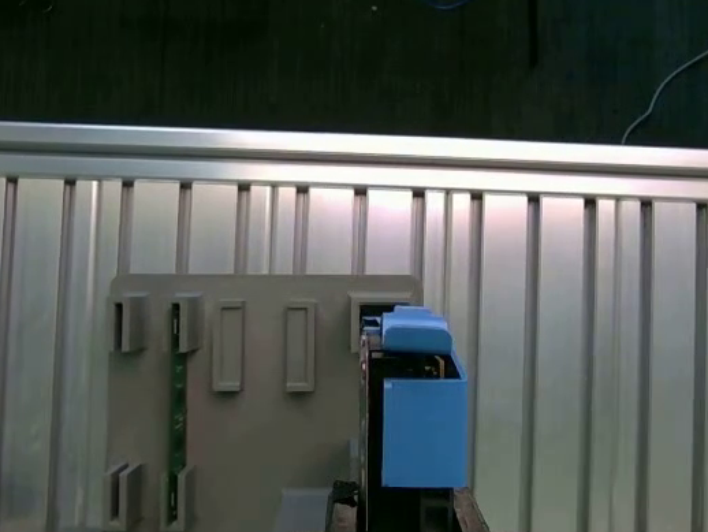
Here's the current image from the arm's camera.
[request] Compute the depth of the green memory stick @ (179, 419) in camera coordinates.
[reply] 0.342 metres
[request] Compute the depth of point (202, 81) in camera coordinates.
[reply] 1.204 metres
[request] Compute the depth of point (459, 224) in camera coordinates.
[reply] 0.369 metres
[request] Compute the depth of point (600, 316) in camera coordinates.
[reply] 0.365 metres
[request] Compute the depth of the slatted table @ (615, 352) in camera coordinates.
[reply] 0.364 metres
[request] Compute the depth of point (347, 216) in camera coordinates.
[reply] 0.369 metres
